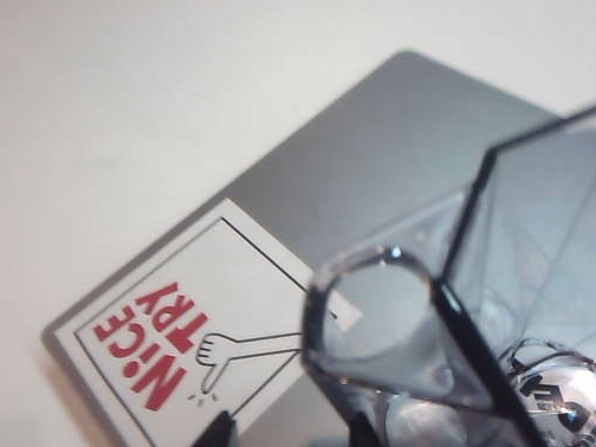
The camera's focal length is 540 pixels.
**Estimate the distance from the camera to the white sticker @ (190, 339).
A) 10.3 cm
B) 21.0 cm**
B

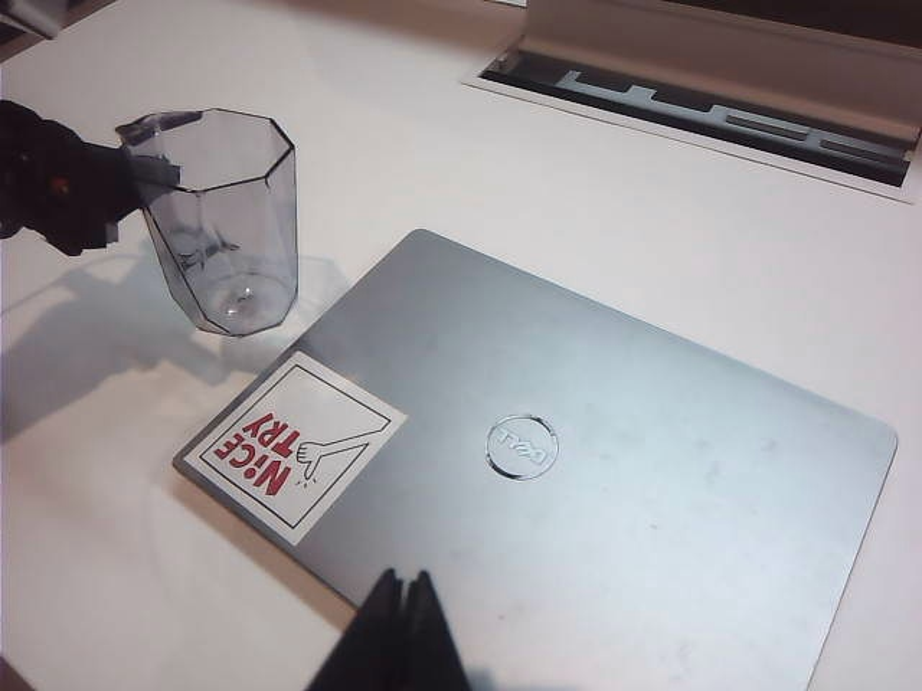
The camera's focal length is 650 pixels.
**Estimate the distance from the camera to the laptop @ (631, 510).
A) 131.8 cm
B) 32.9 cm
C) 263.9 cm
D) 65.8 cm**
B

